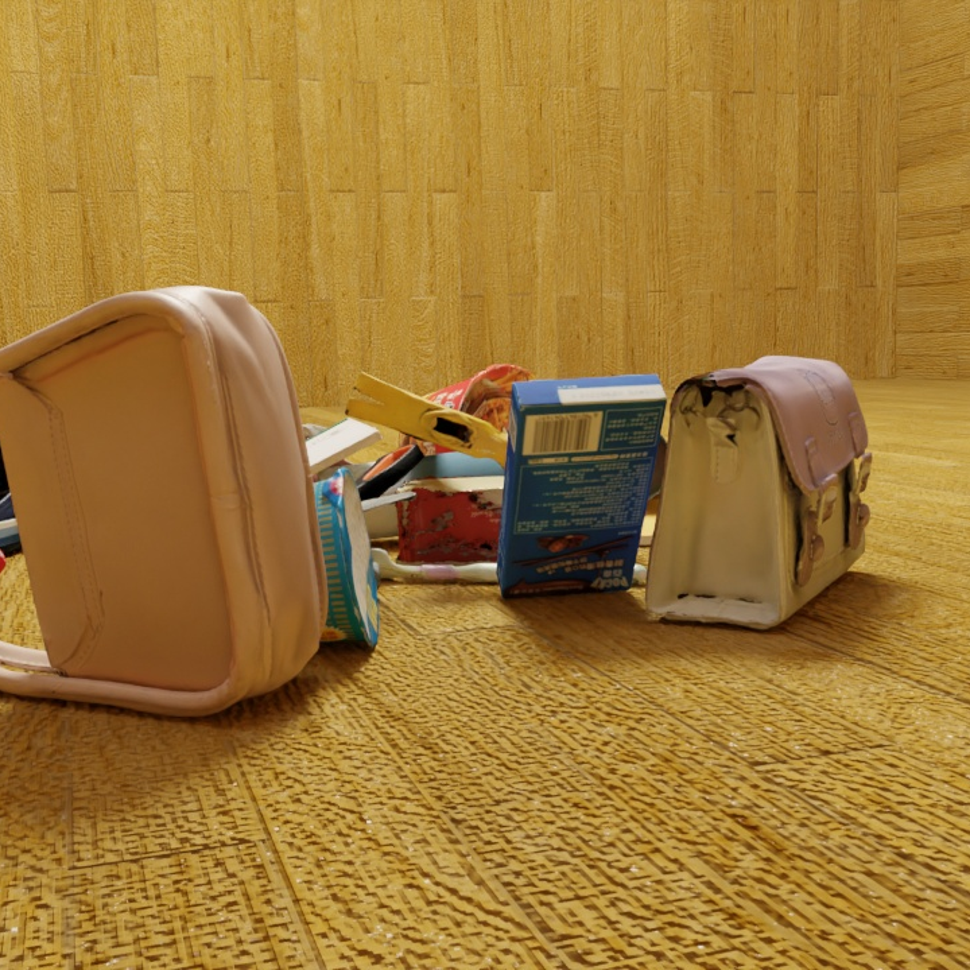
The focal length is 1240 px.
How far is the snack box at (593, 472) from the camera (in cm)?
73.5
